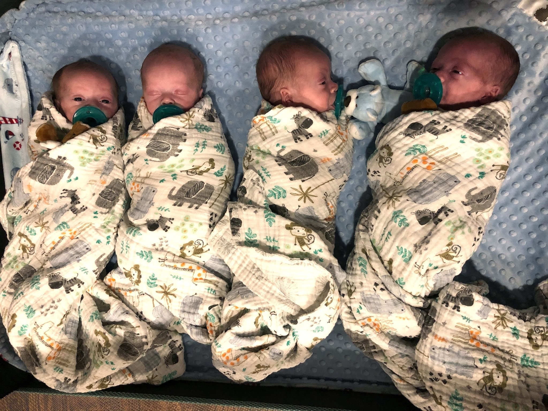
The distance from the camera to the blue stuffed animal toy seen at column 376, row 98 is 67.6 cm.
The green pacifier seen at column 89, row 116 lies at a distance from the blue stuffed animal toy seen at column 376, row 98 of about 37.2 cm.
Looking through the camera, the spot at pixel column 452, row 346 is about 61.9 cm away.
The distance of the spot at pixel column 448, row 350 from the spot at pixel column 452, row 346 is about 0.7 cm.
